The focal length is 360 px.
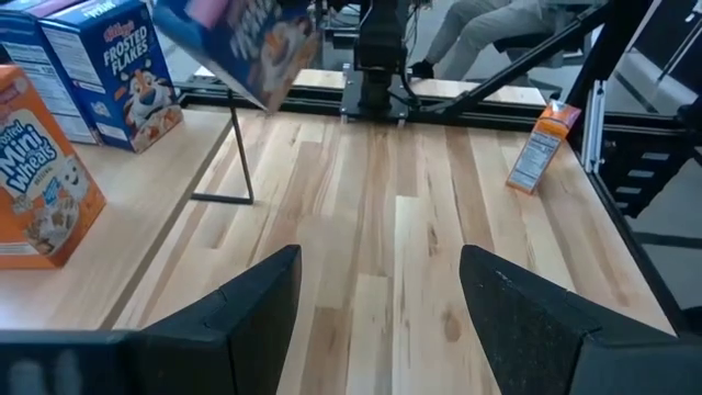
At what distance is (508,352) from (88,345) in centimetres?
7.9

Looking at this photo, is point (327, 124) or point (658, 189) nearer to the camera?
point (327, 124)

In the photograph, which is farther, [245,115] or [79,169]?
[245,115]

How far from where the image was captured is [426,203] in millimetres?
528

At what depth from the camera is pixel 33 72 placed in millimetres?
302

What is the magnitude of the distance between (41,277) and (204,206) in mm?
261

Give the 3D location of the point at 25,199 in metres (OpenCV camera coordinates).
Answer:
(-0.210, -0.001, 0.226)

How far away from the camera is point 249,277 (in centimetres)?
8.1

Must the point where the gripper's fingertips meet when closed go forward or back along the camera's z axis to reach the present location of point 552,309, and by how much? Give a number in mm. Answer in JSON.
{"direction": "back", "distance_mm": 43}

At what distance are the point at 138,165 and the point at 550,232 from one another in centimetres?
51.6

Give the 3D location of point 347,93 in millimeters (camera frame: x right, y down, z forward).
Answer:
(-12, -209, 697)

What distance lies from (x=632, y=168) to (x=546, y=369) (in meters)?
0.820

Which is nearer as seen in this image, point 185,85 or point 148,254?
point 148,254

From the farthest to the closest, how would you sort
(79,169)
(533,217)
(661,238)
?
(661,238)
(533,217)
(79,169)

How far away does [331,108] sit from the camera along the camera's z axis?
2.225ft

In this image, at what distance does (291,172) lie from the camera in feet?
1.853

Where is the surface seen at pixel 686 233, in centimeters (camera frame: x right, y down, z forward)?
(156.4, 15.4, 165.2)

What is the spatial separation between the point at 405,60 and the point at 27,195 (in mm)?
526

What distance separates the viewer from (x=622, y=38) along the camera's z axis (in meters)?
0.545

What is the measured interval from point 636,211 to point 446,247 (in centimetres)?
56.8

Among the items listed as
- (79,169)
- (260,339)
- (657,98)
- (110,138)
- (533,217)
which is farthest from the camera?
(657,98)

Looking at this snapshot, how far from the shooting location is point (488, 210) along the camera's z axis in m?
0.524

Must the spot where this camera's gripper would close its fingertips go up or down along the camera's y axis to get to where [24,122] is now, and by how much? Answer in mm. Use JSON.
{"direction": "up", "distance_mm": 69}

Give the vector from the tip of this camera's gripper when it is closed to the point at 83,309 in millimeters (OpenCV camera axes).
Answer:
(-190, 54, 125)

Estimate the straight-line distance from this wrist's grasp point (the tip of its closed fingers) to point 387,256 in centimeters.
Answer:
35.4

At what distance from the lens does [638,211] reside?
0.759m

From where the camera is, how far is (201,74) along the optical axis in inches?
29.93
